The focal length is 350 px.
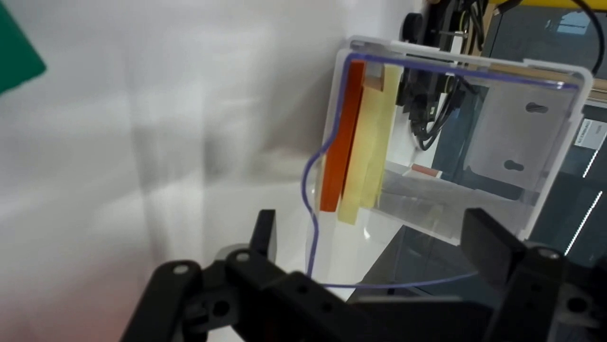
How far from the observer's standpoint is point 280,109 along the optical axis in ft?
0.665

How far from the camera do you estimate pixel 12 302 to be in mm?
114

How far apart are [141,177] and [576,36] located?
3842 millimetres

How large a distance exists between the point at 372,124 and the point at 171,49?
103 millimetres

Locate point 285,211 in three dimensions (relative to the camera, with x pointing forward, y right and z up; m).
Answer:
(0.250, -0.015, -0.027)

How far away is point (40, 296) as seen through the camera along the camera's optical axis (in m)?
0.121

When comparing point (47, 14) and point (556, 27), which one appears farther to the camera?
point (556, 27)

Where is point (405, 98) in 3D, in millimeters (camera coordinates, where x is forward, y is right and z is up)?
(372, 106, 81)

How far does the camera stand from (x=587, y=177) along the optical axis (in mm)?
3192

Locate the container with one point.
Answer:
(560, 70)

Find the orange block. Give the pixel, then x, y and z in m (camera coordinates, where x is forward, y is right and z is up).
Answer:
[342,142], at (0.185, 0.019, 0.016)

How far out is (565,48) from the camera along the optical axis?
3007 mm

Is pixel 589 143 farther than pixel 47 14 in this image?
Yes

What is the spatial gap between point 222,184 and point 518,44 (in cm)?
379.1

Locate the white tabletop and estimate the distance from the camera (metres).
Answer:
[119, 142], 0.127 metres

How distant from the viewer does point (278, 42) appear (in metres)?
0.181

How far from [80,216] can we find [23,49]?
6.9cm

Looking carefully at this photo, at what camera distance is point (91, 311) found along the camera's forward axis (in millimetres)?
142

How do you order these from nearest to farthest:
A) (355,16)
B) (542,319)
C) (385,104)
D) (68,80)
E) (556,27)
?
(542,319) < (68,80) < (385,104) < (355,16) < (556,27)

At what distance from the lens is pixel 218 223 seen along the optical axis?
191 millimetres

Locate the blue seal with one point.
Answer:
(427, 65)
